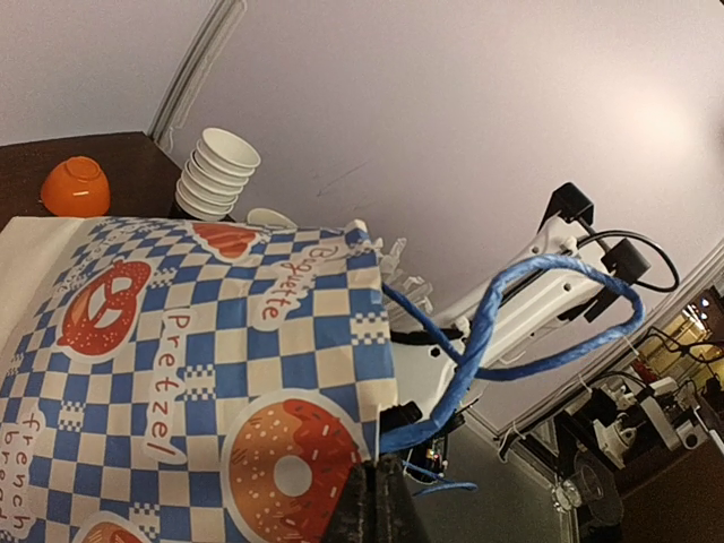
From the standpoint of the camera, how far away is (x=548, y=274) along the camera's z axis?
0.770 ft

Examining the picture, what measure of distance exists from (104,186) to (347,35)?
47.6cm

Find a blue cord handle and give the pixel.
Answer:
(499, 328)

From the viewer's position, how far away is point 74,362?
126mm

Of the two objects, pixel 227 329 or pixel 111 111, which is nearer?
pixel 227 329

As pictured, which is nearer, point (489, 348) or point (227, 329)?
point (227, 329)

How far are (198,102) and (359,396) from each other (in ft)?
2.685

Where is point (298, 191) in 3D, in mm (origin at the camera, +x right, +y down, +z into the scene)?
(-142, -173, 702)

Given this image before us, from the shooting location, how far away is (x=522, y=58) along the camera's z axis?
1.675 feet

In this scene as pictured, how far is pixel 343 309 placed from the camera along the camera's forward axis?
13.3 cm

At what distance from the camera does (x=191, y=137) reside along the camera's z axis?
0.734 m

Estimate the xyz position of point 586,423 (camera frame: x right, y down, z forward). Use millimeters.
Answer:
(710, 468, 1069)

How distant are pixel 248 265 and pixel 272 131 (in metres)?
0.608

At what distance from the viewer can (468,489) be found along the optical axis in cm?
55.1

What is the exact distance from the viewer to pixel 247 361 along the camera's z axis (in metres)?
0.128

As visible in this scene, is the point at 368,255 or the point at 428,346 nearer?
the point at 368,255

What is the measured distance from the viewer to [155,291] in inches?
5.84

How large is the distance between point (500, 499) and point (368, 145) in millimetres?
671
